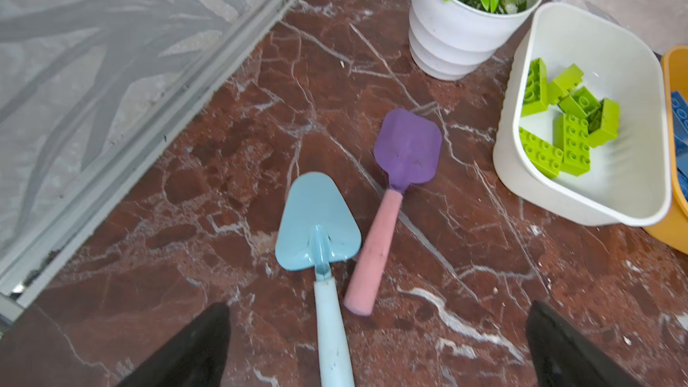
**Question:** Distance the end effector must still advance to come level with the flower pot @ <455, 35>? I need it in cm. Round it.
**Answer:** 25 cm

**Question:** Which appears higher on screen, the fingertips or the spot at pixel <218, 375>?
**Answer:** the fingertips

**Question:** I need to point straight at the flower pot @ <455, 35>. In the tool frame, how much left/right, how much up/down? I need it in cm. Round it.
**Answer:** right by 8 cm and up by 5 cm

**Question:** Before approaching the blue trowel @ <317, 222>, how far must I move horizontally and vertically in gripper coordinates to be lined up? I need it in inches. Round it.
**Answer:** left by 2 in and down by 3 in

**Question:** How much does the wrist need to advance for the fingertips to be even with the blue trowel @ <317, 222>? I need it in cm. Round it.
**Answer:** 15 cm

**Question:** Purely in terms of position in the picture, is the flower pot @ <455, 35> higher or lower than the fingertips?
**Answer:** higher

